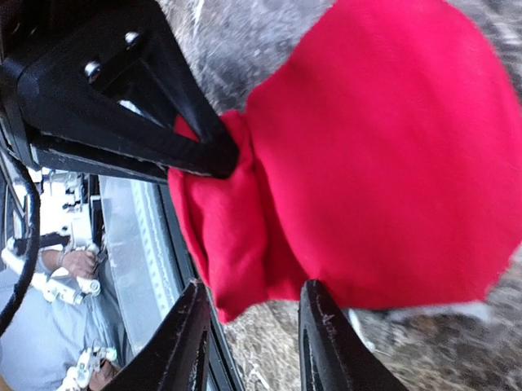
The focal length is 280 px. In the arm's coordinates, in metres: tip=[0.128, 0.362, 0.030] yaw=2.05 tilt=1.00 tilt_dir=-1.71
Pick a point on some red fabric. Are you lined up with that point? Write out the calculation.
Red fabric: at (373, 186)
Going straight down, the gripper lands at: (297, 281)
Error right in the picture ≈ 0.028 m
Error up in the picture ≈ 0.034 m
Picture right, in the arm's axes = (cos(yaw), sin(yaw)) = (cos(2.05), sin(2.05)) = (-0.461, 0.887)
Picture up, in the arm's axes = (-sin(yaw), cos(yaw)) = (-0.887, -0.461)
Move = error right × picture right + error up × picture up = 0.028 × (-0.461, 0.887) + 0.034 × (-0.887, -0.461) = (-0.043, 0.009) m
Goal = tip + move = (0.128, 0.362) + (-0.043, 0.009) = (0.085, 0.371) m
Distance to move = √((-0.043)² + 0.009²) = 0.044 m
Lined up (within 0.02 m)? 0.044 ≥ 0.02, so no
